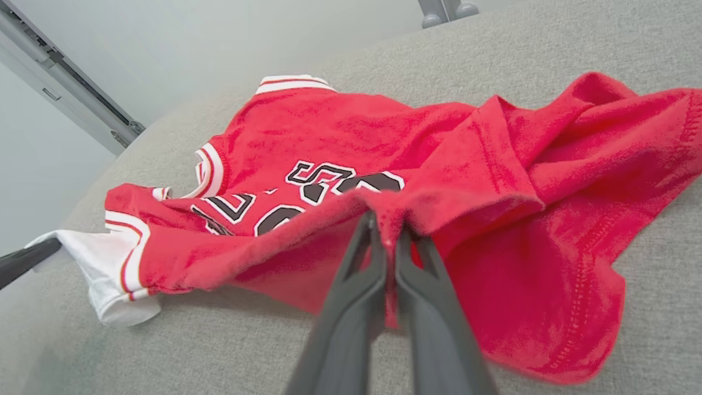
Give the depth of the spot at pixel (540,200) relative to the camera. A rough figure will do.
181 millimeters or so.
Give the depth of the spot at pixel (108,37) relative to the camera. A rough figure will do.
1071 millimeters or so.
Give the depth of the spot at pixel (249,159) relative to the camera. A rough figure will do.
377 millimeters or so.
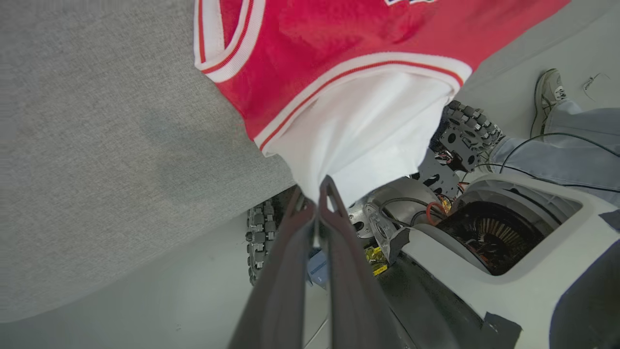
Give the depth of the spot at pixel (217,105) relative to the camera. A rough figure will do.
194 millimeters or so.
Give the depth of the spot at pixel (143,14) relative to the camera. A rough figure will do.
155 millimeters or so.
Give the depth of the spot at pixel (83,20) relative to the camera. A rough figure will do.
146 millimeters or so.
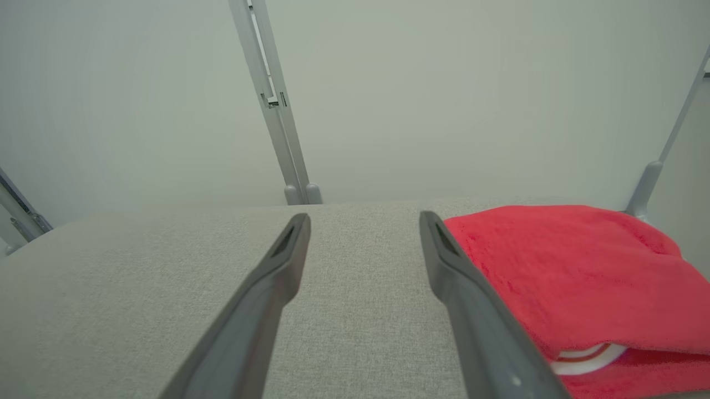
Give the depth of the spot at pixel (243,96) relative to the camera. A rough figure will do.
702 millimeters or so.
Give the depth of the spot at pixel (65,251) relative to the camera. A rough figure will do.
452 millimeters or so.
Give the depth of the spot at pixel (351,148) relative to the camera. A rough figure will do.
747 millimeters or so.
